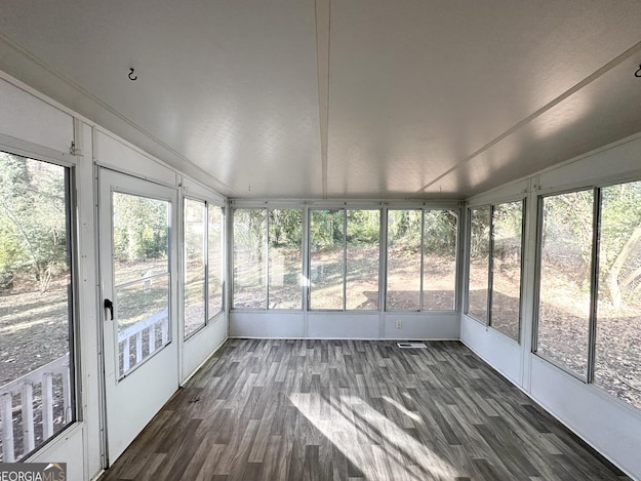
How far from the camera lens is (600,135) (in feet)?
6.82

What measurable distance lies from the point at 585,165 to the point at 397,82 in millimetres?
2451

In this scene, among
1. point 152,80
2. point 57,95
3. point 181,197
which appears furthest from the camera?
point 181,197

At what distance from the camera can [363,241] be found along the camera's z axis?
5323 millimetres

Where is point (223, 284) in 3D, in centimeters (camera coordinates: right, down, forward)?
(-167, 75, 508)

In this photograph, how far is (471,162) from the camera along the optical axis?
265cm

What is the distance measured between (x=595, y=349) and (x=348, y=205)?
367cm

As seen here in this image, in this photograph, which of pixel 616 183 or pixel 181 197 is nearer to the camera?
pixel 616 183

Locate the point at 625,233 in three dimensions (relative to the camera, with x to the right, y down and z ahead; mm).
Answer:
(2399, -57, 2328)

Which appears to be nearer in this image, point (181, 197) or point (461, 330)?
point (181, 197)

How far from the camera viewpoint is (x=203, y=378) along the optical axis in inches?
145

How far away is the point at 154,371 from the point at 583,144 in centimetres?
420

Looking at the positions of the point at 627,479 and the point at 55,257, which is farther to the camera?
the point at 627,479

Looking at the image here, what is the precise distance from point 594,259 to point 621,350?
74cm

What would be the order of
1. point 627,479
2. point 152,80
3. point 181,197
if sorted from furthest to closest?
point 181,197 > point 627,479 > point 152,80

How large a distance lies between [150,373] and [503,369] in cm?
416

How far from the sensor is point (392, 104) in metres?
1.47

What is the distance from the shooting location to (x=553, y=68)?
1.13 meters

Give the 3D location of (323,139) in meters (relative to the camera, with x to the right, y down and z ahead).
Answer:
(0.02, -0.69, 2.04)

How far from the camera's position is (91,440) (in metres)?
2.03

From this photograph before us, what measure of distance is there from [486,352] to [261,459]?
3.50 m

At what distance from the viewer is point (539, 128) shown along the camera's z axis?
1.81 meters

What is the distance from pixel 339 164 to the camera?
276cm
